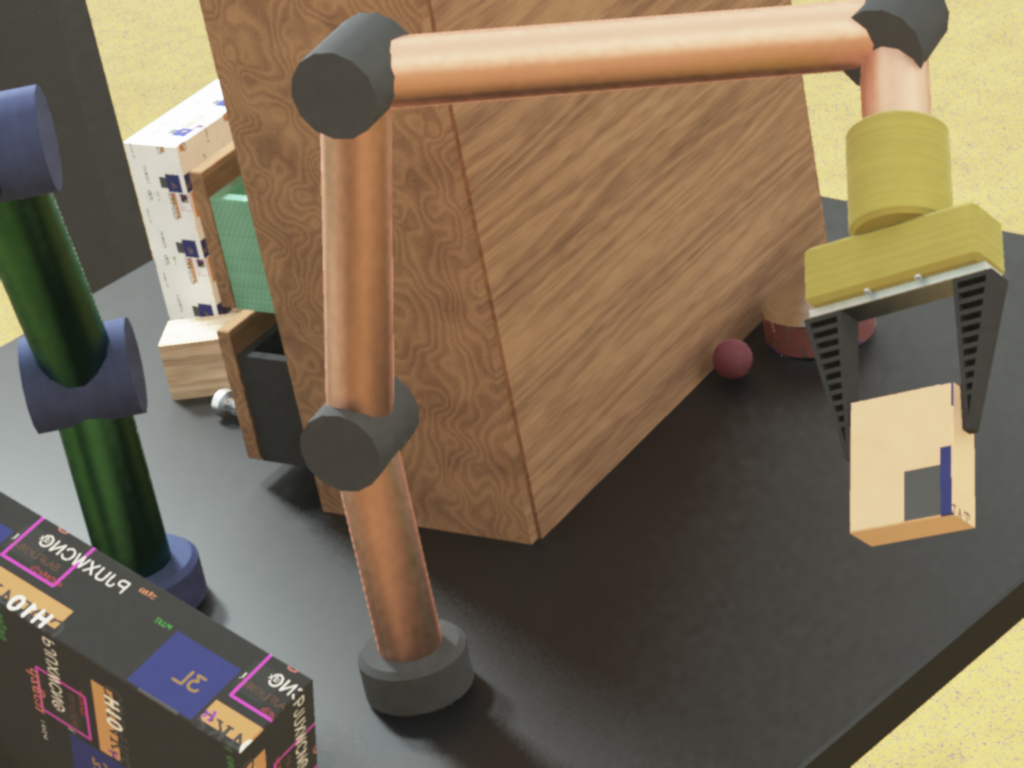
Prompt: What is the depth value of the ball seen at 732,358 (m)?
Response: I'd estimate 2.30 m.

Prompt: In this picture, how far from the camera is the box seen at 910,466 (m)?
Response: Estimated at 1.75 m.

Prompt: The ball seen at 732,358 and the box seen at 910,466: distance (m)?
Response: Roughly 0.56 m.

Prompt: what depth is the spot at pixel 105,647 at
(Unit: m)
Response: Roughly 1.47 m.

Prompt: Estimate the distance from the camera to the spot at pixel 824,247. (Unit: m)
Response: Maybe 1.83 m.

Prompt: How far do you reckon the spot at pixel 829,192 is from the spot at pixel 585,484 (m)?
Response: They're about 2.57 m apart.

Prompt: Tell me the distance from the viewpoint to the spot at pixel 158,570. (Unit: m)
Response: Estimated at 2.14 m.

